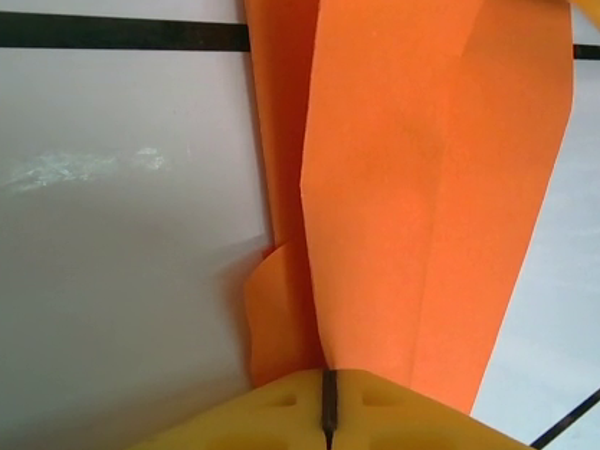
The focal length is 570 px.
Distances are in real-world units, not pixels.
What distance separates pixel <358, 51> from pixel <535, 354>? Say it as you would aloud.
Ten centimetres.

Is pixel <554, 184> less than 6 centimetres away from where the picture was taken?
No.

For pixel <358, 51> and pixel <580, 49>, which is farther from the camera?
Pixel <580, 49>.

Looking at this photo, what's the depth of pixel <295, 423>? Say it as you would aloud.
Seven centimetres.

Answer this for the image: pixel <46, 246> closer to the camera than pixel <535, 354>?
Yes.

How far back from the lens is pixel <279, 351>? Say it as you would aloud.
Nine centimetres.

